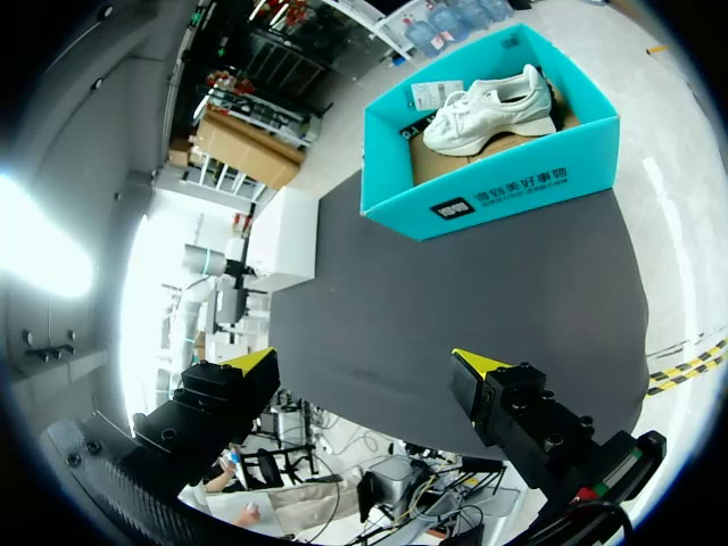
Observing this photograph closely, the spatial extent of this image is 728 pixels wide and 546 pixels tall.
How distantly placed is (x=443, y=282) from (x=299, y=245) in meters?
0.490

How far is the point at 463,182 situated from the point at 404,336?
1.016ft

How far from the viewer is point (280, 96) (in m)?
2.837

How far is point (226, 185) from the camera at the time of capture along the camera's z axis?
14.462ft

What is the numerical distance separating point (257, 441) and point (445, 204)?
2883mm

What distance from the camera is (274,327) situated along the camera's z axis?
0.956 metres

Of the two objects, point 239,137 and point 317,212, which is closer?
point 317,212

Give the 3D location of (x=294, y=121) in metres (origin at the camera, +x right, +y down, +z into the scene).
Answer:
(-1.068, -2.214, 3.050)

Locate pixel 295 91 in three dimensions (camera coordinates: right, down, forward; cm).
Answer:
(-135.4, -343.0, 363.9)

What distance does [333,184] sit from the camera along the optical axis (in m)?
2.382

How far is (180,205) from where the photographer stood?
3.740 meters

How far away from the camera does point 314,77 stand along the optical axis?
11.687 feet

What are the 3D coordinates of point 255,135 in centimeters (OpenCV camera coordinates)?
(-155.6, -187.4, 280.9)

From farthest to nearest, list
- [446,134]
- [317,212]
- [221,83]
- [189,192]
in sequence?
[189,192]
[221,83]
[317,212]
[446,134]

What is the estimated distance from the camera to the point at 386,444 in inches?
49.55

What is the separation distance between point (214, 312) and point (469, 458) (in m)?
2.952

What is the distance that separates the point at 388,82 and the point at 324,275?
2512 mm

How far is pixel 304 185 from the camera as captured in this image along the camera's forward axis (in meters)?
2.989

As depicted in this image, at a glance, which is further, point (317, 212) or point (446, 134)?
point (317, 212)

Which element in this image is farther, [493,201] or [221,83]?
[221,83]

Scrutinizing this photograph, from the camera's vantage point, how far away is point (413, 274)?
47.5cm

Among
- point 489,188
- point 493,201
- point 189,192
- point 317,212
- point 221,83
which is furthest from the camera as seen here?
point 189,192

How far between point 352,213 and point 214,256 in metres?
0.540
